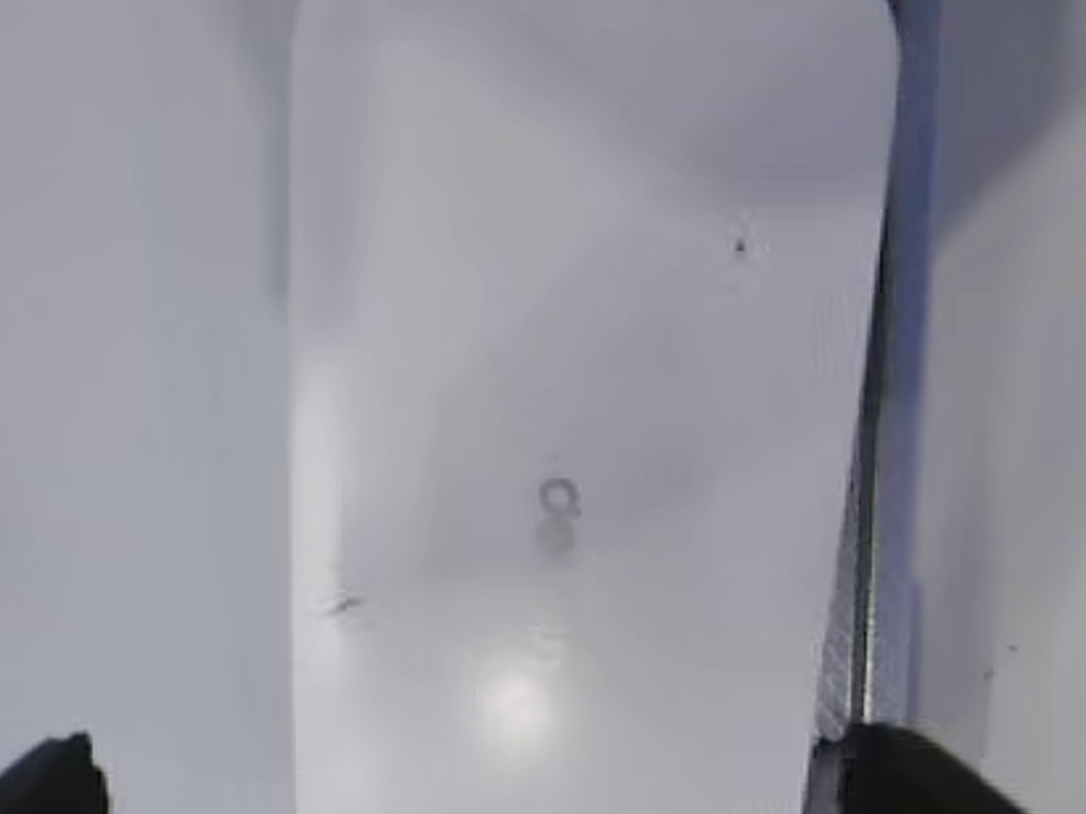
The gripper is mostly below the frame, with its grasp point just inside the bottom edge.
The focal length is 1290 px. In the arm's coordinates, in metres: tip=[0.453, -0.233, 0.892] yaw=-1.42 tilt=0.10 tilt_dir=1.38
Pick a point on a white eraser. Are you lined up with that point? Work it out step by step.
White eraser: at (579, 458)
Spot straight below the gripper: (486, 663)
Offset right in the picture ≈ 0.010 m
Offset up in the picture ≈ 0.025 m
Picture right, in the arm's axes = (cos(yaw), sin(yaw)) = (cos(-1.42), sin(-1.42)) = (0.150, -0.989)
Picture up, in the arm's axes = (-sin(yaw), cos(yaw)) = (0.989, 0.150)
Move = offset right * picture right + offset up * picture up = 0.010 * (0.150, -0.989) + 0.025 * (0.989, 0.150) = (0.026, -0.006) m
Target = tip + move = (0.453, -0.233) + (0.026, -0.006) = (0.479, -0.239) m
Distance to move = sqrt(0.026^2 + (-0.006)^2) = 0.027 m
Lined up (within 0.02 m)? 0.027 >= 0.02, so no
